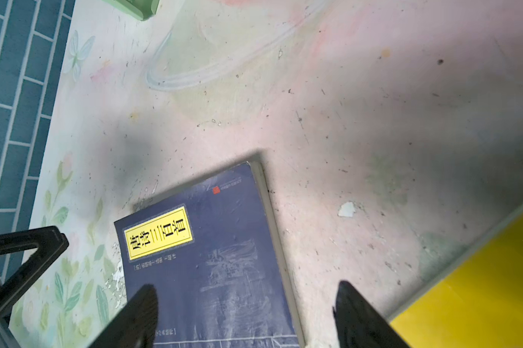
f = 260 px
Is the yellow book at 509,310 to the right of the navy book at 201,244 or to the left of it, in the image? right
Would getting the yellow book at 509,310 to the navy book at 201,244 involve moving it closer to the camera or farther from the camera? farther
